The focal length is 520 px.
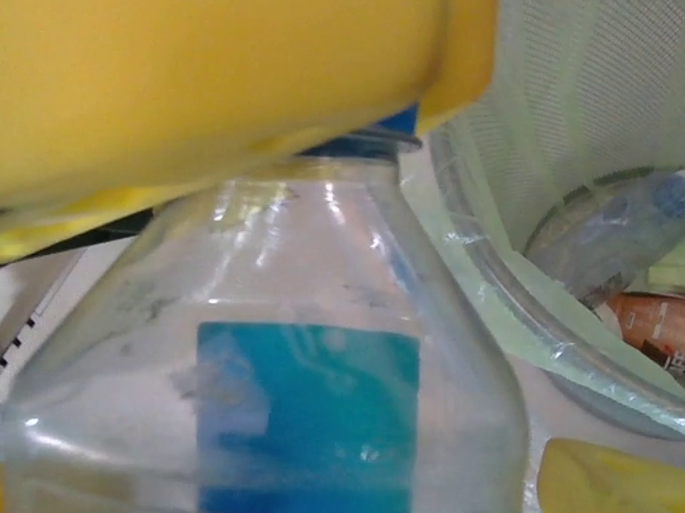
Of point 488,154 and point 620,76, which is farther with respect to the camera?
point 620,76

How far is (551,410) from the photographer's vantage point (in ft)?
1.337

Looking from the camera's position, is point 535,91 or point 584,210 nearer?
point 535,91

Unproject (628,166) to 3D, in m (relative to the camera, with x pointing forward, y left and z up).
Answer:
(0.428, -0.231, 0.072)

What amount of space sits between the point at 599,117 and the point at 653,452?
0.242 m

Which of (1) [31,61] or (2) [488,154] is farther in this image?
(2) [488,154]

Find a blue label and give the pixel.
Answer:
(307, 421)

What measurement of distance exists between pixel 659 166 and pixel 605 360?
0.325 meters

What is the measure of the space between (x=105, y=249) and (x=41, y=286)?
0.109 m

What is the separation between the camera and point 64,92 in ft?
0.117

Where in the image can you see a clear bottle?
(639,222)

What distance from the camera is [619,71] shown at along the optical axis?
329mm

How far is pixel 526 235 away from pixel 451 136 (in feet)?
0.842

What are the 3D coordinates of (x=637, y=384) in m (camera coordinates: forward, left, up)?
(0.149, -0.085, -0.037)

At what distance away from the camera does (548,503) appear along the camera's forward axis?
92 millimetres

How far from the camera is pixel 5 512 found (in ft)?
0.211

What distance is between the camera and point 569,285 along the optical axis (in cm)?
39.1

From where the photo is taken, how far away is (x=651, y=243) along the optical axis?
372 mm

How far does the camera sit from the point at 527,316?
0.166 meters
